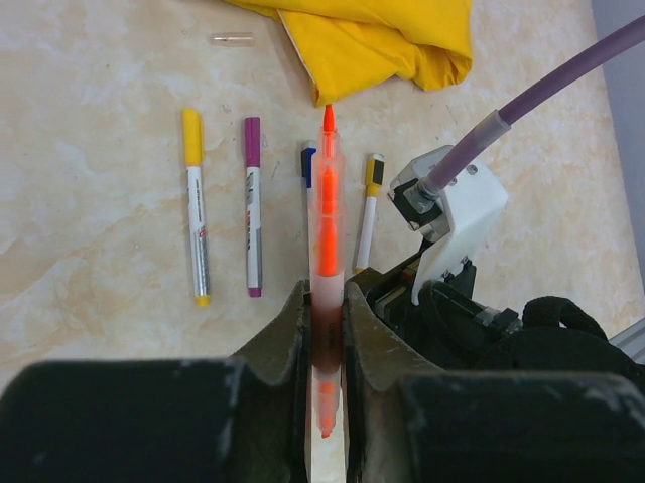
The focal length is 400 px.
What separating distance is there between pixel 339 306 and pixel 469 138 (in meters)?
0.089

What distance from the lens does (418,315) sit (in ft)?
0.693

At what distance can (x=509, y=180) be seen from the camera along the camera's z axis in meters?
0.474

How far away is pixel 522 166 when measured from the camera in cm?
48.9

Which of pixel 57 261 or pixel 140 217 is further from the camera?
pixel 140 217

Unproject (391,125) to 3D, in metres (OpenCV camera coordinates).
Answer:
(0.063, -0.115, 0.387)

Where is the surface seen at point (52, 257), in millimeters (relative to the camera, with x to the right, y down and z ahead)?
(-170, 9, 241)

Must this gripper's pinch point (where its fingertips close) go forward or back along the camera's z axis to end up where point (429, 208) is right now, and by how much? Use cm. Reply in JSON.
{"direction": "forward", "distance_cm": 4.0}

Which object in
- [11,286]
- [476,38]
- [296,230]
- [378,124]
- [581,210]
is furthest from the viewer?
[581,210]

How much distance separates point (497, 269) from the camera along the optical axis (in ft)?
1.473

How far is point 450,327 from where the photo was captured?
0.695ft

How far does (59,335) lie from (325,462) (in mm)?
221

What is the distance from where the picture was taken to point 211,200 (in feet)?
0.962

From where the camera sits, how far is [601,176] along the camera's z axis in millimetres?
586

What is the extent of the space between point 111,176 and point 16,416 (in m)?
0.264

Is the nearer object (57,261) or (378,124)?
(57,261)

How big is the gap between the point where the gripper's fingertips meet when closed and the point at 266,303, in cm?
16.9

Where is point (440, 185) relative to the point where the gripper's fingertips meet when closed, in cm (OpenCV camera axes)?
(5.0, -4.5, 2.9)

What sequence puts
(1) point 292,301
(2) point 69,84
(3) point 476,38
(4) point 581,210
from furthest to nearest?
1. (4) point 581,210
2. (3) point 476,38
3. (2) point 69,84
4. (1) point 292,301

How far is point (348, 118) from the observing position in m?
0.361

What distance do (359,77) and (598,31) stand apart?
0.536m

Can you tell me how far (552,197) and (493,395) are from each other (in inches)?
22.27

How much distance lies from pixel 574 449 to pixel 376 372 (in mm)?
42

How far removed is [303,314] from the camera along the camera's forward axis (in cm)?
10.8

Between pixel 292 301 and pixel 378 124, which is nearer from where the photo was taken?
pixel 292 301

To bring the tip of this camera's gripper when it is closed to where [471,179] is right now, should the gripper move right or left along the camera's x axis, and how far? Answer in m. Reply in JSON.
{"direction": "right", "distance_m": 0.072}

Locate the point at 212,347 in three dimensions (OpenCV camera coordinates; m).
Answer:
(-0.084, 0.077, 0.285)
